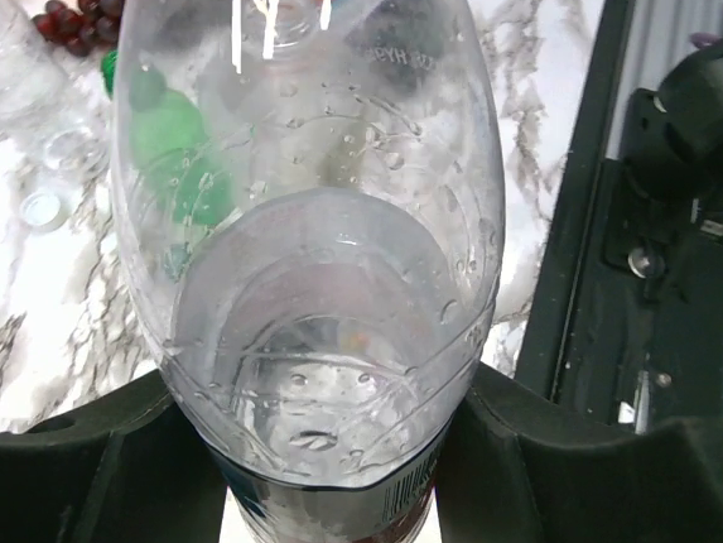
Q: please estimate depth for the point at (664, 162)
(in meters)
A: about 0.409 meters
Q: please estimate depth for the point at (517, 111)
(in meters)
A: about 0.479 meters
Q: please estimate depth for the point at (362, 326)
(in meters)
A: about 0.063 meters
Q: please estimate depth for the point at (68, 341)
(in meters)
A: about 0.373 meters
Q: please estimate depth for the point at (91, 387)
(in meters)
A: about 0.363 meters
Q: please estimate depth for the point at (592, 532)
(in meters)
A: about 0.049 meters
